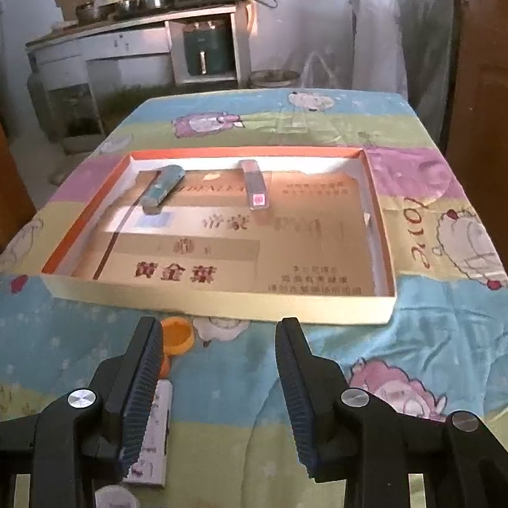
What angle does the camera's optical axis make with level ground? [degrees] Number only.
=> 43
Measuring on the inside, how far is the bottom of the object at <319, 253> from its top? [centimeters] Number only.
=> 2.5
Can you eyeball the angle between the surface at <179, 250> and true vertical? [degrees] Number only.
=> 83
